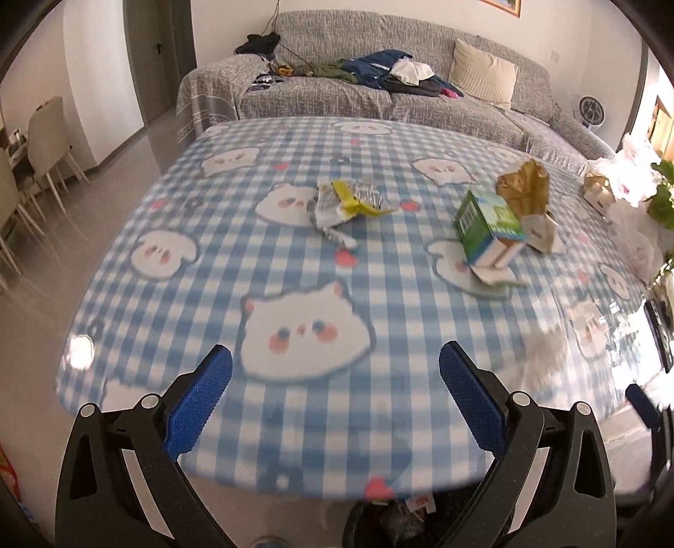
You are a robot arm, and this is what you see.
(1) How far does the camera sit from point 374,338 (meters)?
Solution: I'd say 0.196 meters.
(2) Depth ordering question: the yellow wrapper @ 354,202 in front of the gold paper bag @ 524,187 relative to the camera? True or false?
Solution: true
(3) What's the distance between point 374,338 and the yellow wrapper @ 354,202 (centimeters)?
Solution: My estimate is 12.9 centimeters.
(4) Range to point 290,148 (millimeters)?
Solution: Around 384 millimeters.
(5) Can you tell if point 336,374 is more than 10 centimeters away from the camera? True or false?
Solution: true
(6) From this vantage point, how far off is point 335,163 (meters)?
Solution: Its depth is about 0.353 meters.
